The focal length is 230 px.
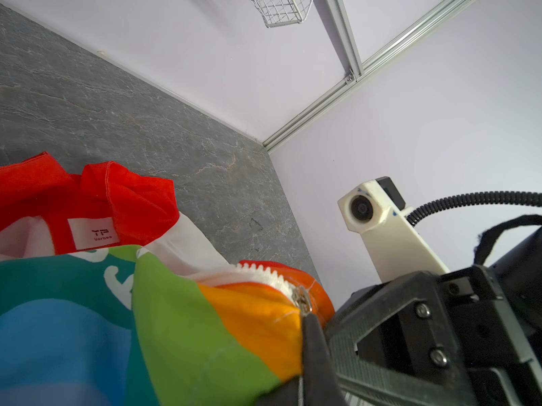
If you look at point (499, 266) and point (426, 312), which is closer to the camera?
point (426, 312)

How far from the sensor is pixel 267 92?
0.667 meters

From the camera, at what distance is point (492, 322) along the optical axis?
0.106 meters

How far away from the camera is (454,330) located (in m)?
0.118

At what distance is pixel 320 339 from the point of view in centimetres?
7.2

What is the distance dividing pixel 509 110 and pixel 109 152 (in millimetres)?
883

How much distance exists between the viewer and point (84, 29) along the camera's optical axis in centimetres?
40.6

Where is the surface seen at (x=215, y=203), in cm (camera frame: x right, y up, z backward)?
(-10.8, -0.1, -47.2)

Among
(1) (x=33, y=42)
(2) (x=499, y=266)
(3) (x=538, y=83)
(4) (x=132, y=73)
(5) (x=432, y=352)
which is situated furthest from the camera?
(3) (x=538, y=83)

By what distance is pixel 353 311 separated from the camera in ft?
0.384

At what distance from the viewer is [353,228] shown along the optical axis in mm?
179

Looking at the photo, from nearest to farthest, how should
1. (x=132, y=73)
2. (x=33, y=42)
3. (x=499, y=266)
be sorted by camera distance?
(x=499, y=266) → (x=33, y=42) → (x=132, y=73)

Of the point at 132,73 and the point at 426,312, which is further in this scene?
the point at 132,73

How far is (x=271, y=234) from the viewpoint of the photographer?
0.590 m

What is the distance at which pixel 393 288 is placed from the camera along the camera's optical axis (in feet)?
0.407

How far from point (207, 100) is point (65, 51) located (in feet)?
0.939

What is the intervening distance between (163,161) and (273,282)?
38.2 cm

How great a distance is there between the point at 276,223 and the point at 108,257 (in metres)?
0.488

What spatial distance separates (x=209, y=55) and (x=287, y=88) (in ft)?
0.816

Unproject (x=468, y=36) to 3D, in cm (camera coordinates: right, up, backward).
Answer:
(55.9, 44.2, -58.2)

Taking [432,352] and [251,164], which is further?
[251,164]

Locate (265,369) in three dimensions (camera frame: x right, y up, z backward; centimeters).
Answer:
(-0.1, -4.3, -6.4)

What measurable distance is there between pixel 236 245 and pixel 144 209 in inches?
8.37
